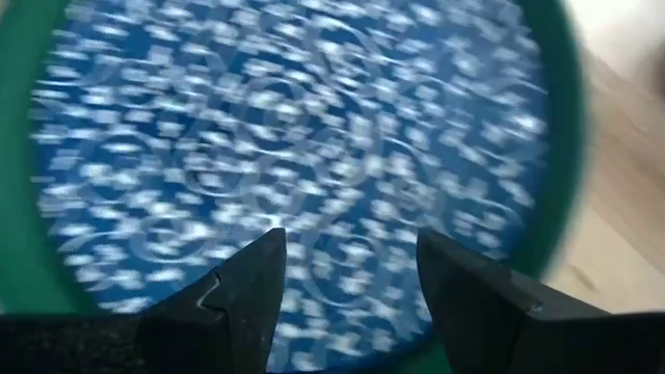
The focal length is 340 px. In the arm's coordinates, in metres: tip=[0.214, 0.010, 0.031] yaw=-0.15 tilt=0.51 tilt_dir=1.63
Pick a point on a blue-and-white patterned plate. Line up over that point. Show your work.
Blue-and-white patterned plate: pixel (330, 118)
Spot straight below the gripper: (365, 240)
Error right in the image ≈ -0.014 m
Error up in the image ≈ 0.052 m
Image right, in the arm's axes = (cos(yaw), sin(yaw)) = (cos(-0.15), sin(-0.15)) = (0.989, -0.149)
Image up, in the arm's axes = (-sin(yaw), cos(yaw)) = (0.149, 0.989)
Move = error right × image right + error up × image up = -0.014 × (0.989, -0.149) + 0.052 × (0.149, 0.989) = (-0.006, 0.054) m
New position = tip + move = (0.214, 0.010) + (-0.006, 0.054) = (0.208, 0.064) m
Distance to move = √((-0.006)² + 0.054²) = 0.054 m
Lined up before the move (within 0.02 m)? 0.054 ≥ 0.02, so no
